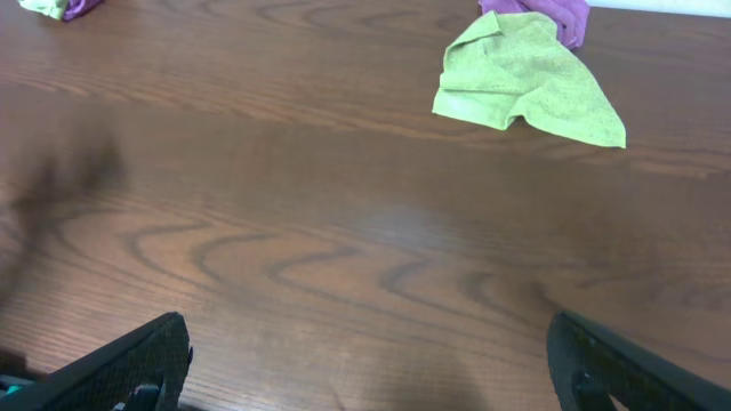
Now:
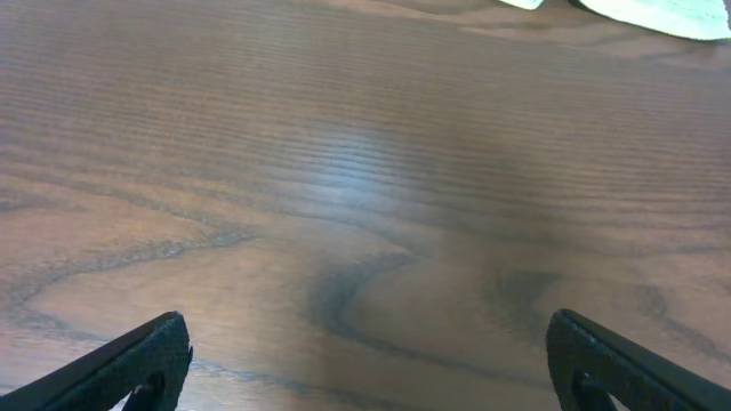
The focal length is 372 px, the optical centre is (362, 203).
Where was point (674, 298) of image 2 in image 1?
[549, 287]
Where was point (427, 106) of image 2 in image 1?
[438, 190]
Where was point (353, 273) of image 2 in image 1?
[399, 268]
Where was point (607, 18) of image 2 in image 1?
[548, 134]
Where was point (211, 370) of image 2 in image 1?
[344, 301]
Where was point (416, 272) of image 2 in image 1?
[426, 269]
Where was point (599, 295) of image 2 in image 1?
[511, 283]
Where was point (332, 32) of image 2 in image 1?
[393, 150]
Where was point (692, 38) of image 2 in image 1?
[599, 145]
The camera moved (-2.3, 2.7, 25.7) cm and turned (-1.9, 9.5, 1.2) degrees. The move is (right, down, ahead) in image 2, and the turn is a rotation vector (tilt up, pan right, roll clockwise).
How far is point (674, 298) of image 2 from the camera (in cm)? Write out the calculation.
Match in image 1: (549, 287)
Lens distortion: small
Without the rotation = (549, 287) rotated by (1.9, -9.5, -1.2) degrees = (478, 266)
Disparity in x = 478 - 674 = -196 px
Pixels from centre = 478 - 362 = 116 px
Depth = (focal length * move right - pixels from centre * move ahead) / disparity = (372 * (-2.3) - 116 * 25.7) / (-196) = (-855.6 - 2981.2) / (-196) = -3836.8 / (-196) = 19.6 cm
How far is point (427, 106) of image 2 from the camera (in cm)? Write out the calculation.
Match in image 1: (438, 190)
Lens distortion: small
Without the rotation = (438, 190) rotated by (1.9, -9.5, -1.2) degrees = (375, 177)
Disparity in y = 177 - 106 = 71 px
Pixels from centre = 177 - 203 = -26 px
Depth = (focal length * move down - pixels from centre * move ahead) / disparity = (372 * 2.7 - (-26) * 25.7) / 71 = (1004.4 - (-668.2)) / 71 = 1672.6 / 71 = 23.6 cm
